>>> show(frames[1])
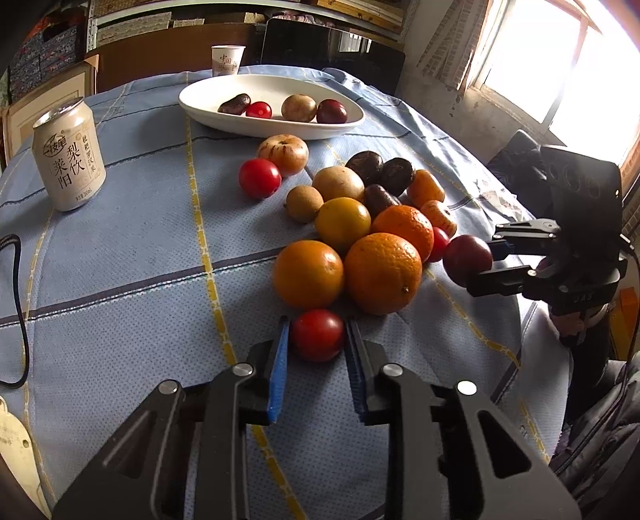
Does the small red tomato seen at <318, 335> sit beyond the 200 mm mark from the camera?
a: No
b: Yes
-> a
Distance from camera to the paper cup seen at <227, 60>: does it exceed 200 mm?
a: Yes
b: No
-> a
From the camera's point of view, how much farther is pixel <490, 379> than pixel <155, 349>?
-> 21 mm
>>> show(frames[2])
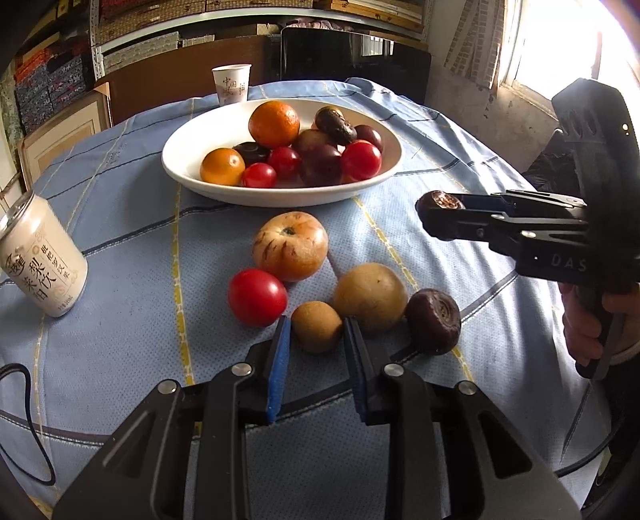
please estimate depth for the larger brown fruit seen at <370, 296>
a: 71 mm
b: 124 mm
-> b
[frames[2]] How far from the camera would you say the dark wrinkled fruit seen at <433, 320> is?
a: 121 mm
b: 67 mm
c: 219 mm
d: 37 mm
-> a
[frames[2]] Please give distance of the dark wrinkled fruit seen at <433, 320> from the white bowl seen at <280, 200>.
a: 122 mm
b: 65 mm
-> a
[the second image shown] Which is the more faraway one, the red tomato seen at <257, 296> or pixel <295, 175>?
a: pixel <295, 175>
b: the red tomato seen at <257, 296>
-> a
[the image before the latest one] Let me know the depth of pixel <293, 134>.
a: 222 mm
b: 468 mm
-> a
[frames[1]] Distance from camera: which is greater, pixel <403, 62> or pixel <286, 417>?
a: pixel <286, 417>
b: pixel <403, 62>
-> b
